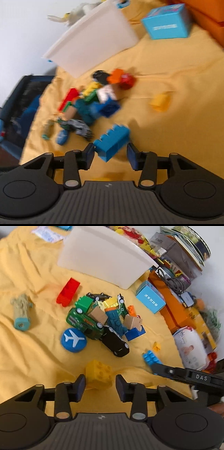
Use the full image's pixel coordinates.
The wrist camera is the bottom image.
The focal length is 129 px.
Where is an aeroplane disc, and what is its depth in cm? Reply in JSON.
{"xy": [73, 340], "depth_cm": 17.8}
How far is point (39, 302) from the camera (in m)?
0.180
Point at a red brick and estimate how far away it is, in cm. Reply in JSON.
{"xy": [68, 292], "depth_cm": 20.0}
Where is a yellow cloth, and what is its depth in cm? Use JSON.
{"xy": [6, 346], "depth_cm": 12.2}
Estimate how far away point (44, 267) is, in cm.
22.4
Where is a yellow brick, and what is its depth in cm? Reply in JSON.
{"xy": [99, 376], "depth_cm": 14.5}
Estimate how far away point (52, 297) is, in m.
0.199
